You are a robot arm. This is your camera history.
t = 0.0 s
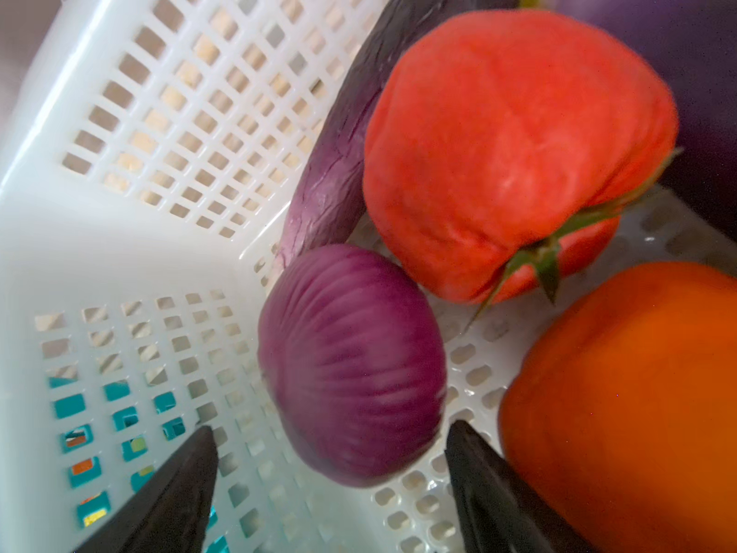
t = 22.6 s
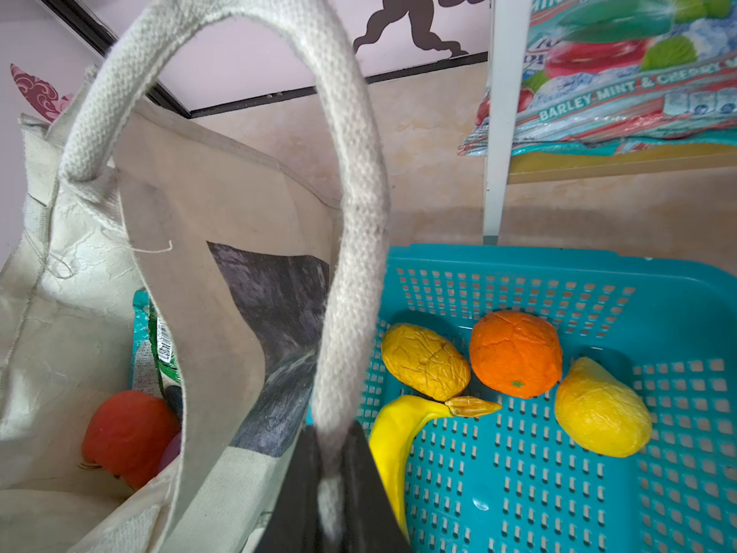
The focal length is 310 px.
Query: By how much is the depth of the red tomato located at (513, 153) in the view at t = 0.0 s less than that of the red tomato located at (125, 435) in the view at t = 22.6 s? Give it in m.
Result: 0.220 m
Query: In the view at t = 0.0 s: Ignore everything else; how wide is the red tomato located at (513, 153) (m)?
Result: 0.073 m
